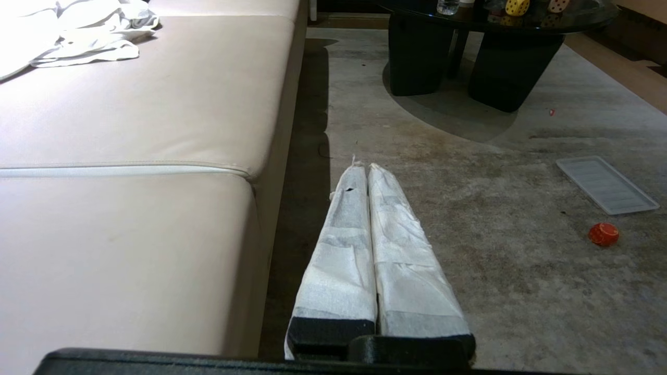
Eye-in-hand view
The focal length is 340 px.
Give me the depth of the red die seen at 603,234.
36.5 inches.

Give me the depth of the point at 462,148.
50.3 inches.

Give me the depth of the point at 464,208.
41.2 inches.

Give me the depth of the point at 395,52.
55.0 inches.

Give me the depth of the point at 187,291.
13.6 inches.

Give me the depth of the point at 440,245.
37.0 inches.

